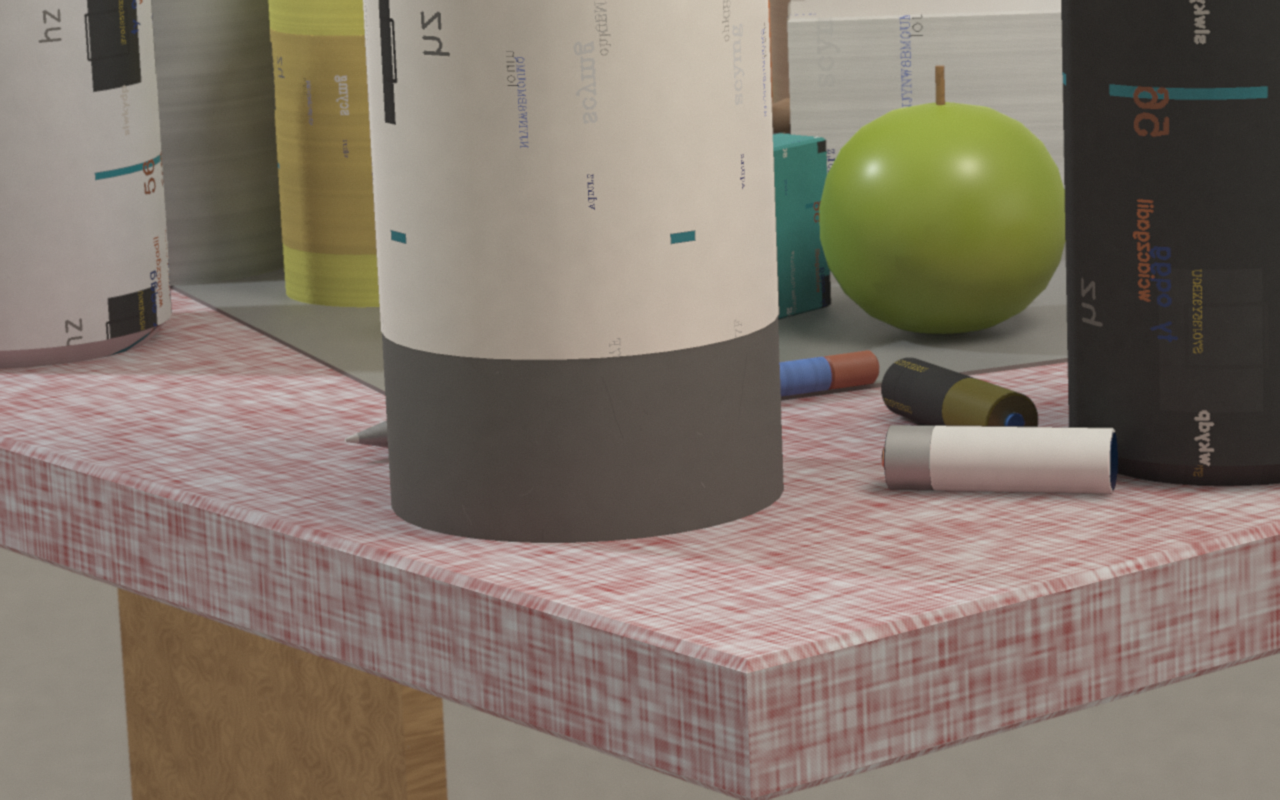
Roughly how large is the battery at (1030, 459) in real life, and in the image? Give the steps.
True span ≈ 5.2 cm
Edge pixels: (882, 457), (1117, 461)
Apparent span = √((1117 - 882)² + (461 - 457)²) = 235 px
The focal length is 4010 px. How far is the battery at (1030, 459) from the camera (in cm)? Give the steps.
Distance = focal length × true span / apparent span = 4010 × 5.2 / 235 = 88.7 cm
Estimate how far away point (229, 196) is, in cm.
117.3
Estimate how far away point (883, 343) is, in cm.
104.6
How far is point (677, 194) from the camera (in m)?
0.845
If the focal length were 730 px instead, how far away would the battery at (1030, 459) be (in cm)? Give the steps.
Distance = focal length × true span / apparent span = 730 × 5.2 / 235 = 16.2 cm
